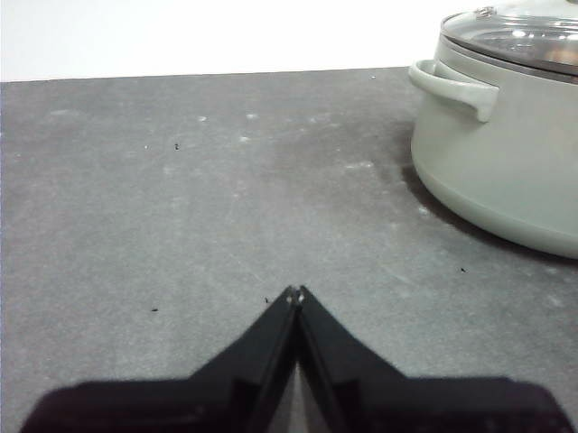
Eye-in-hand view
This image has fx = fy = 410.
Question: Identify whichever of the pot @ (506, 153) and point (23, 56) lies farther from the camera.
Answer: point (23, 56)

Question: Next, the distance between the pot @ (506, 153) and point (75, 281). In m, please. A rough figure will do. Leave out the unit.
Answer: 0.31

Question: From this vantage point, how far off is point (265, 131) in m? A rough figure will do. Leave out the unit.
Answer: 0.51

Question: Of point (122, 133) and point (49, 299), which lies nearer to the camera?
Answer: point (49, 299)

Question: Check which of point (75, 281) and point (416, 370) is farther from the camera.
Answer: point (75, 281)

